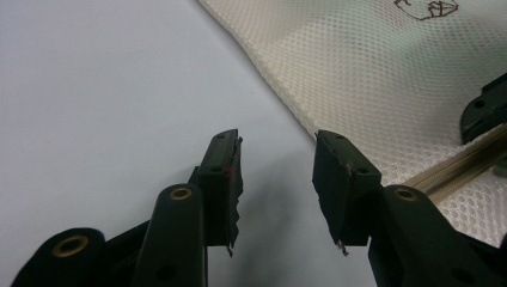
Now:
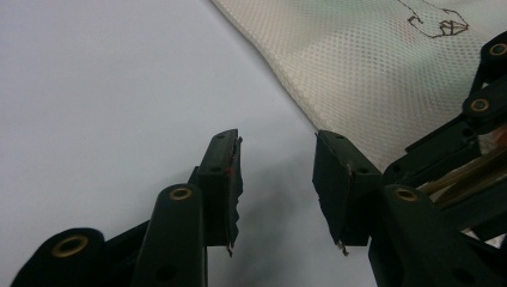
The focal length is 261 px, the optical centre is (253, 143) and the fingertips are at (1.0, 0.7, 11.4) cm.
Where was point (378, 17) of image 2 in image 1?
[362, 0]
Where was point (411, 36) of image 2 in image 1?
[398, 19]
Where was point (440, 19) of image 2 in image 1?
[429, 0]
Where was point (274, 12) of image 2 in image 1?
[254, 0]
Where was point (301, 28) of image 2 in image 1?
[282, 15]
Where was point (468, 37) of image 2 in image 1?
[457, 18]
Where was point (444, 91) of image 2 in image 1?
[433, 75]
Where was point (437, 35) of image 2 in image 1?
[425, 17]
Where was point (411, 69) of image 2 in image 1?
[398, 54]
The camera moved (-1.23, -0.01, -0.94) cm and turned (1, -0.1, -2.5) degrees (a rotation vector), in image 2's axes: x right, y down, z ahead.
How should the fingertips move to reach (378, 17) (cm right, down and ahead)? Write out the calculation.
Same point in image 1: (362, 0)
Lens distortion: small
Without the rotation = (362, 0) rotated by (-1, 0.1, 2.5) degrees = (368, 11)
Parallax in x = 368 - 378 = -10 px
Pixels from centre = 368 - 253 = 115 px
Depth = (focal length * move right - pixels from centre * move ahead) / parallax = (261 * (-1.23) - 115 * (-0.94)) / (-10) = (-321.03 - (-108.1)) / (-10) = -212.93 / (-10) = 21.3 cm
Right of the camera: about 10.3 cm
Down from the camera: about -10.5 cm
Offset = (right, down, depth) - fingertips = (10.3, -10.5, 21.3) - (1.0, 0.7, 11.4) = (9.3, -11.2, 9.9) cm
Between the fingers? no
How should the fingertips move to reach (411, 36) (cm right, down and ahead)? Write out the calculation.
Same point in image 1: (398, 19)
Lens distortion: small
Without the rotation = (398, 19) rotated by (-1, 0.1, 2.5) degrees = (403, 31)
Parallax in x = 403 - 411 = -8 px, too small to triangulate
Estimated depth: about 20.1 cm
Right of the camera: about 12.4 cm
Down from the camera: about -8.4 cm
Offset = (right, down, depth) - fingertips = (12.4, -8.4, 20.1) - (1.0, 0.7, 11.4) = (11.4, -9.1, 8.7) cm
Between the fingers? no
